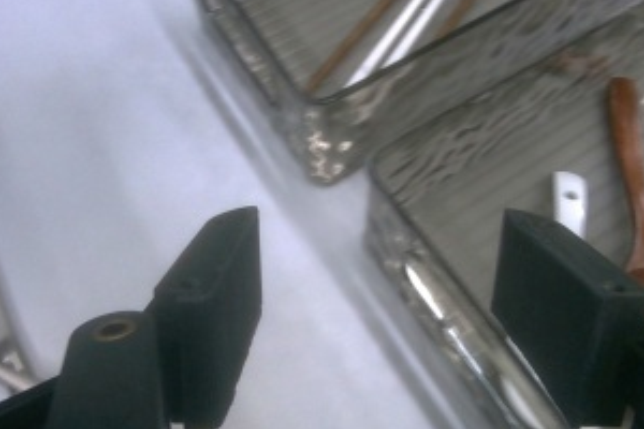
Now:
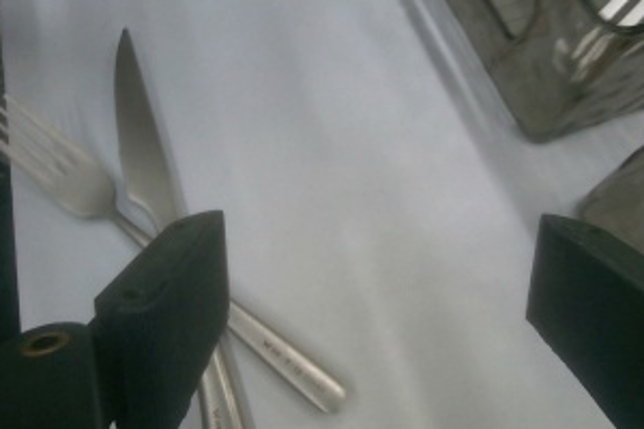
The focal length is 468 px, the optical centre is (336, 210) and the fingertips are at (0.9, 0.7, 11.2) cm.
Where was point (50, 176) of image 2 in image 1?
out of view
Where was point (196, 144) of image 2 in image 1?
[19, 250]
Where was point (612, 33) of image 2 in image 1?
[316, 103]
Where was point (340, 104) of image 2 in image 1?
[150, 185]
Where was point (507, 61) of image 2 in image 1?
[280, 123]
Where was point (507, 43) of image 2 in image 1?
[273, 111]
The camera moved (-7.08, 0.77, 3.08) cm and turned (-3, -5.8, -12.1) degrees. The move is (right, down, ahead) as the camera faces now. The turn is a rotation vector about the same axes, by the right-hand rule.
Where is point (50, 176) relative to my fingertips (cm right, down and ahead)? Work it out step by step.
Same point in image 1: out of view, so can't triangulate
Estimated depth ≈ 21.6 cm
Right of the camera = (x − centre x) × depth / focal length = (50 − 336) × 21.6 / 468 = -13.2 cm
Down from the camera = (y − centre y) × depth / focal length = (176 − 210) × 21.6 / 468 = -1.6 cm
From the fingertips = (right, down, depth) − fingertips = (-13.2, -1.6, 21.6) − (0.9, 0.7, 11.2) = (-14.1, -2.3, 10.4) cm
Between the fingers? no
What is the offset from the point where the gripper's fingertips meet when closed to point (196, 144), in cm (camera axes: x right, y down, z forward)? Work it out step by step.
Same point in image 1: (19, 250)
Lens distortion: small
Without the rotation = (19, 250) rotated by (3, 5.8, 12.1) degrees = (85, 165)
Parallax in x = 85 − 196 = -111 px
Pixels from centre = 85 − 336 = -251 px
Depth = (focal length × move right − pixels from centre × move ahead) / parallax = (468 × (-7.08) − (-251) × 3.08) / (-111) = (-3313.44 − (-773.08)) / (-111) = -2540.36 / (-111) = 22.9 cm
Right of the camera = (x − centre x) × depth / focal length = (196 − 336) × 22.9 / 468 = -6.9 cm
Down from the camera = (y − centre y) × depth / focal length = (144 − 210) × 22.9 / 468 = -3.2 cm
From the fingertips = (right, down, depth) − fingertips = (-6.9, -3.2, 22.9) − (0.9, 0.7, 11.2) = (-7.8, -3.9, 11.7) cm
Between the fingers? no
